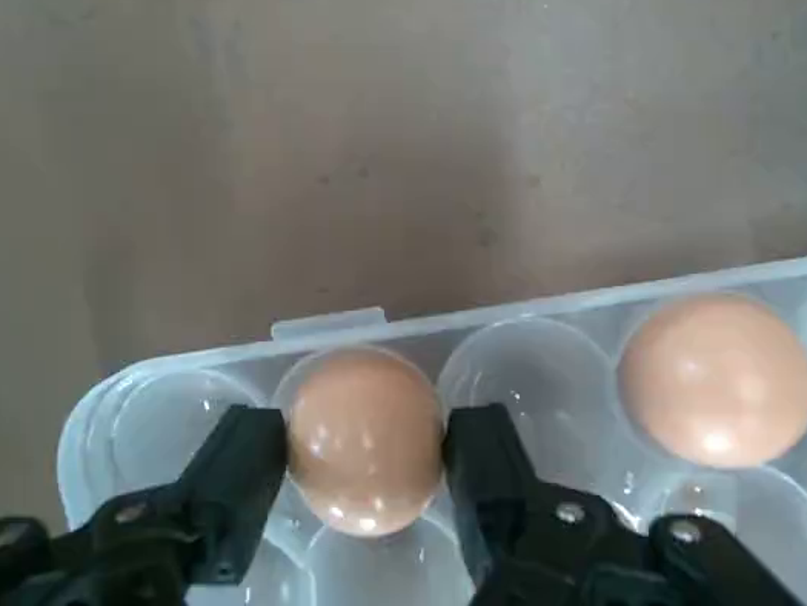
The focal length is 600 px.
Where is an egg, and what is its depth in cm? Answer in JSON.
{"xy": [715, 374], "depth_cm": 13.5}
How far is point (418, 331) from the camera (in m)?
0.157
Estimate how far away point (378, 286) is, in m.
0.187
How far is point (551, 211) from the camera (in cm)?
18.0
